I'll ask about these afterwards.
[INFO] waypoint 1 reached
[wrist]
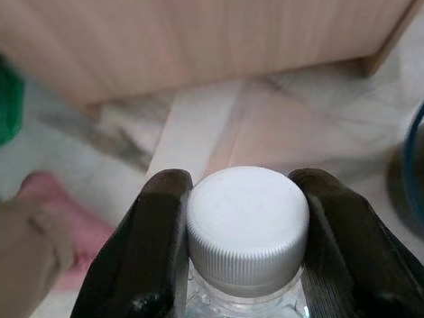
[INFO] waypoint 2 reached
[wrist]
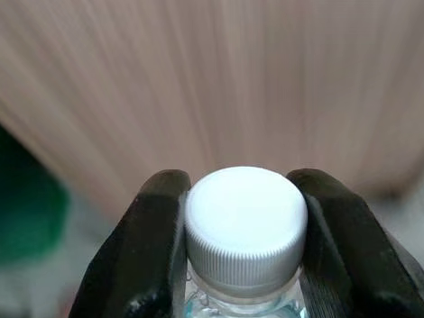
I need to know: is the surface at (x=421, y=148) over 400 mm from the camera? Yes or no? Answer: Yes
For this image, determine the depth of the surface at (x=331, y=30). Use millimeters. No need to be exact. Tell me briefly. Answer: Somewhere near 363 mm.
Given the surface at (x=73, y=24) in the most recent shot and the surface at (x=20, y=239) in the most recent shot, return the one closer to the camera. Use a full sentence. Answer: The nearer one is the surface at (x=73, y=24) in the most recent shot.
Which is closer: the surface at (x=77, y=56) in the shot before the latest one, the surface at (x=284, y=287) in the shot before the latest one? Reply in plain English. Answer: The surface at (x=284, y=287) in the shot before the latest one, by the look of it.
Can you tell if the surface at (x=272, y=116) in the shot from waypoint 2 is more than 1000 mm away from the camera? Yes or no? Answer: No
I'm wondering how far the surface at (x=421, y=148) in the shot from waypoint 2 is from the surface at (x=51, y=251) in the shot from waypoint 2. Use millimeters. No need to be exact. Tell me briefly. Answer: Looks like 805 mm.
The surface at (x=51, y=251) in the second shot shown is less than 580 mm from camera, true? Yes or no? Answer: No
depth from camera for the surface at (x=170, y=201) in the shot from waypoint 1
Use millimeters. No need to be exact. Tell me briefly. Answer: Its depth is about 76 mm.
